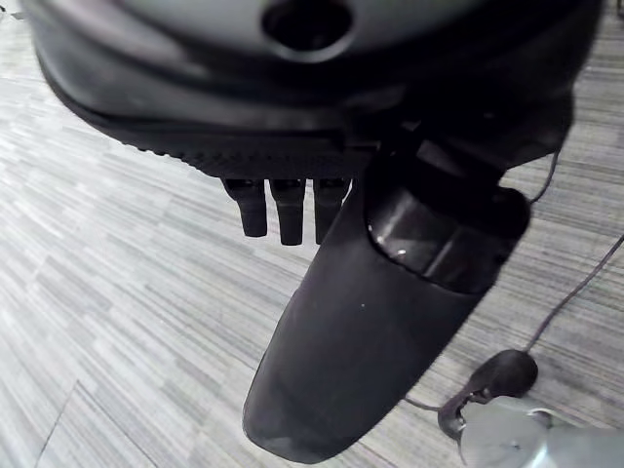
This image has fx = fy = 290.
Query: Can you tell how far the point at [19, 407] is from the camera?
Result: ~1037 mm
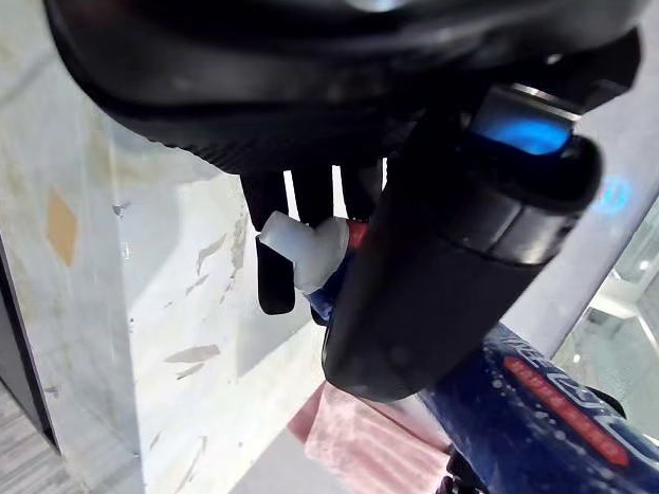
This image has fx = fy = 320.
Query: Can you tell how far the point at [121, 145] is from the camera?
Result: ~155 mm
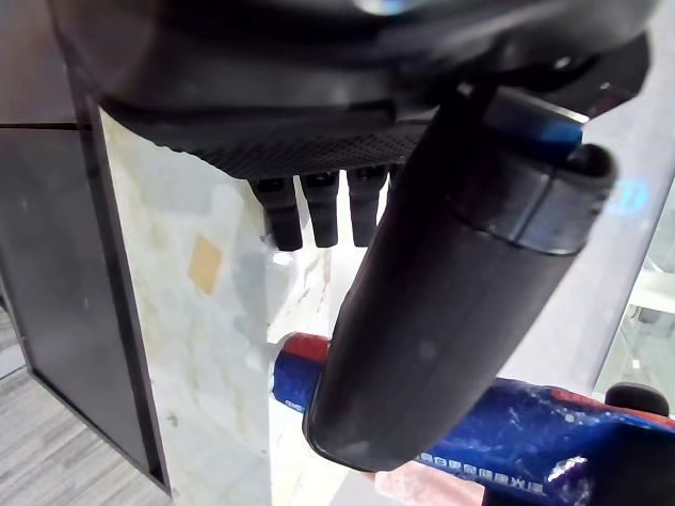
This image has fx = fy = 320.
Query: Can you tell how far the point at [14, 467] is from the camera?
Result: ~808 mm
